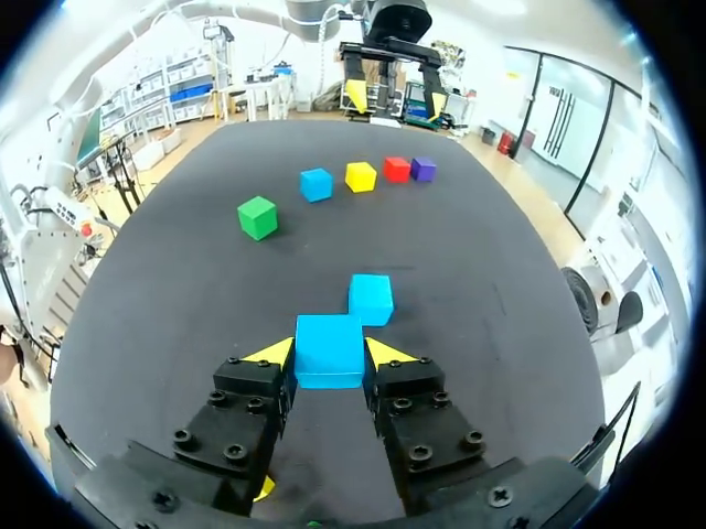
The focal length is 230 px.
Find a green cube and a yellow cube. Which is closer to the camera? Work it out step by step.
Green cube: at (258, 212), depth ≈ 22.0 cm
Yellow cube: at (361, 176), depth ≈ 29.5 cm
Depths: 22.0 < 29.5
Answer: green cube
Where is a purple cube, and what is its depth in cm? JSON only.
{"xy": [423, 165], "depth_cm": 33.1}
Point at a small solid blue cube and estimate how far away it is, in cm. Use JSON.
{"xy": [329, 360], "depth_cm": 8.9}
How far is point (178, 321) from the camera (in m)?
0.164
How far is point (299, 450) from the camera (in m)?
0.112
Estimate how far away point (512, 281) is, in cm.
22.1
